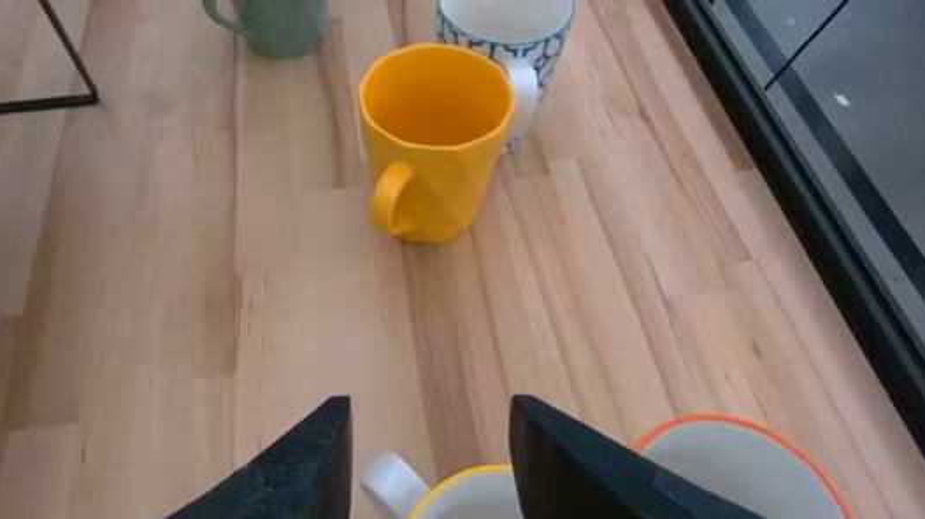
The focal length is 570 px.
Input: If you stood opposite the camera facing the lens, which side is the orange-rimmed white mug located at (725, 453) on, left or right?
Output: left
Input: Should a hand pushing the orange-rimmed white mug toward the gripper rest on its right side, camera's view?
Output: yes
